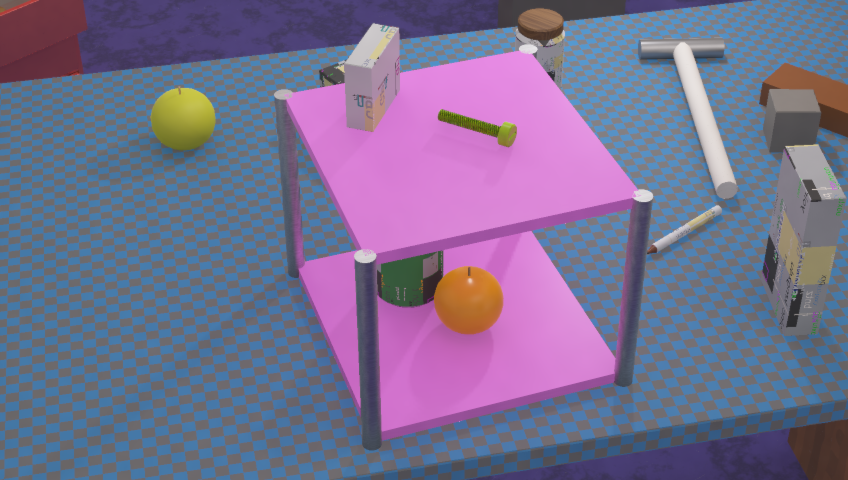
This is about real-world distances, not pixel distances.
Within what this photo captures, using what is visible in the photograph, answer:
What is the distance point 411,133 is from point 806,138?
594mm

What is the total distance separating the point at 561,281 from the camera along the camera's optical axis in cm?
159.3

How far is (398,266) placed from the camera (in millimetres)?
1522

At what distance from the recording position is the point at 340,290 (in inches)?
62.31

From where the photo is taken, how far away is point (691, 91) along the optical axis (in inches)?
73.63

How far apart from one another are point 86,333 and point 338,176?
14.17 inches

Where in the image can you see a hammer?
(697, 99)

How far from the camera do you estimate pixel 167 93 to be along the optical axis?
1786mm

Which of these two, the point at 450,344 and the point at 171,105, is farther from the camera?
the point at 171,105

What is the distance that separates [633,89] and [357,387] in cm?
65.7

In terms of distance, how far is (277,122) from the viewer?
1.499 m

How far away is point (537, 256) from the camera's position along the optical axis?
64.05 inches

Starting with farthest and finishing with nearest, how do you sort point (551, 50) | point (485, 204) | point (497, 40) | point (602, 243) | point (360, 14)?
point (360, 14), point (497, 40), point (551, 50), point (602, 243), point (485, 204)

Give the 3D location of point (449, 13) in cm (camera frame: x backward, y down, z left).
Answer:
(-397.0, -60.5, -6.8)

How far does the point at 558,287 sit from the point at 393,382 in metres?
0.227

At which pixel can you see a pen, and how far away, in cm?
(684, 230), 166.7 cm

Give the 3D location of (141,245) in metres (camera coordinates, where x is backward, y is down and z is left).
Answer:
(-1.665, 0.006, 0.317)

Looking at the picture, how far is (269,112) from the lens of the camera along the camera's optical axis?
1878 millimetres

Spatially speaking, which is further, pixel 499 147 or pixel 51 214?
pixel 51 214
